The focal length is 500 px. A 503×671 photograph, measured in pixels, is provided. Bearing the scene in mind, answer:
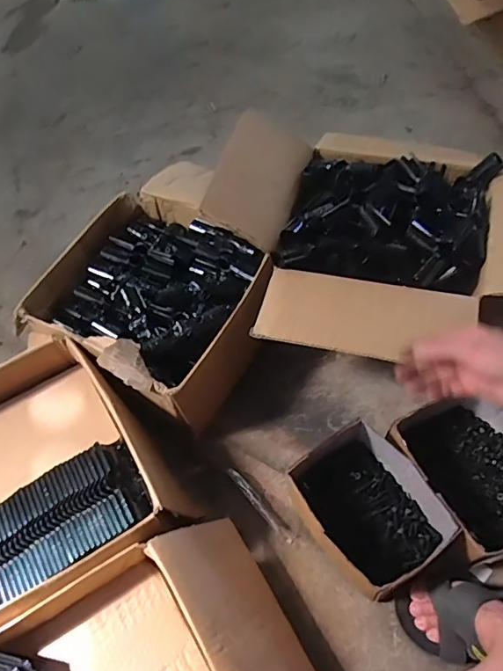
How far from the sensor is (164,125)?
1225 mm

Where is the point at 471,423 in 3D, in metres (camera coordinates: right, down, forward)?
(0.326, 0.131, 0.713)

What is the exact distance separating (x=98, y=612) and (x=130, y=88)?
46.91 inches

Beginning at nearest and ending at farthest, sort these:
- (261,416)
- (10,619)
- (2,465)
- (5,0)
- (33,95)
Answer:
1. (10,619)
2. (2,465)
3. (261,416)
4. (33,95)
5. (5,0)

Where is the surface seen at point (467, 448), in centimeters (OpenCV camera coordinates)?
(31.8, 16.8, 70.5)

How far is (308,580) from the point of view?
63.4 cm

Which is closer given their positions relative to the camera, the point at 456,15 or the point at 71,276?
the point at 71,276

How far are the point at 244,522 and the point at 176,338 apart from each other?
294 millimetres

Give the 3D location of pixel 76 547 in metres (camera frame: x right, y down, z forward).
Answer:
(-0.216, 0.261, 0.588)

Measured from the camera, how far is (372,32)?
1.271 metres

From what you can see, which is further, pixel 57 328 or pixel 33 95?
pixel 33 95

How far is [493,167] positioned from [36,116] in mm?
1020

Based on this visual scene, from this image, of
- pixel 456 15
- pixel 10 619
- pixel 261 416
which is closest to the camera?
pixel 10 619

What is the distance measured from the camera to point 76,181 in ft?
3.725

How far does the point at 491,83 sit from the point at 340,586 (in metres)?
1.160

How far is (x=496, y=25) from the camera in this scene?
3.801ft

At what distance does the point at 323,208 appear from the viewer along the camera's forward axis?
784 mm

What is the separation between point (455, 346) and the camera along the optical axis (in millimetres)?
513

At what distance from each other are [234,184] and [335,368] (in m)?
0.330

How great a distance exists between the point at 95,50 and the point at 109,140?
343 mm

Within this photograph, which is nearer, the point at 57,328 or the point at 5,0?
the point at 57,328

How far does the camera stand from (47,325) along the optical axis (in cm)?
74.8

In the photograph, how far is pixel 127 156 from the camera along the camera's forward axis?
1167 mm
